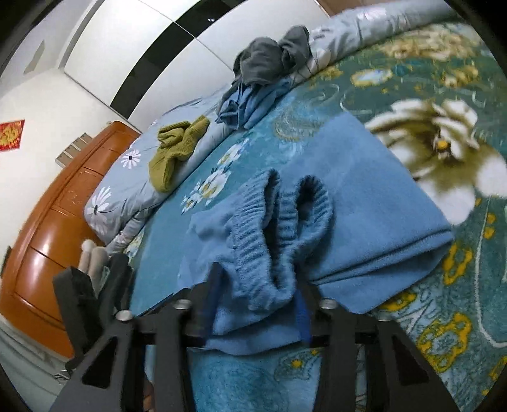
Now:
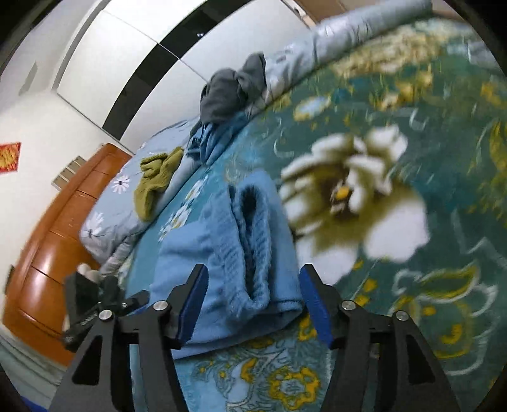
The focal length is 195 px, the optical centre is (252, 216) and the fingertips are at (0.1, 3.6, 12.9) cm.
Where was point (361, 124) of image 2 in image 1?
[433, 94]
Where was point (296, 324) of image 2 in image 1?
[440, 267]
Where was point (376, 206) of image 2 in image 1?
[474, 156]
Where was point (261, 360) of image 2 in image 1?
[404, 324]
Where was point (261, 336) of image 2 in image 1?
[401, 293]
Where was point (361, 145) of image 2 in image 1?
[441, 110]
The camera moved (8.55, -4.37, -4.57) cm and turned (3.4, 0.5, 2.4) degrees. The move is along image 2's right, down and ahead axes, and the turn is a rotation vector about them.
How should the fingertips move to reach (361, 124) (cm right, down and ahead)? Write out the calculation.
Match in image 1: (433, 94)
Lens distortion: too large to triangulate
Estimated depth ≈ 16.6 cm
Right of the camera ≈ 11.6 cm
Down from the camera ≈ -9.8 cm
From the fingertips = (right, down, depth) − fingertips = (11.6, -9.8, 16.6) − (0.1, 3.6, 12.9) = (11.5, -13.4, 3.7) cm
Between the fingers? no
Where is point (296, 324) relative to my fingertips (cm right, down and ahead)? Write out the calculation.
Match in image 1: (440, 267)
Lens distortion: too large to triangulate
Estimated depth ≈ 11.7 cm
Right of the camera ≈ 3.1 cm
Down from the camera ≈ 7.5 cm
From the fingertips = (right, down, depth) − fingertips = (3.1, 7.5, 11.7) − (0.1, 3.6, 12.9) = (3.0, 3.9, -1.2) cm
Between the fingers? no
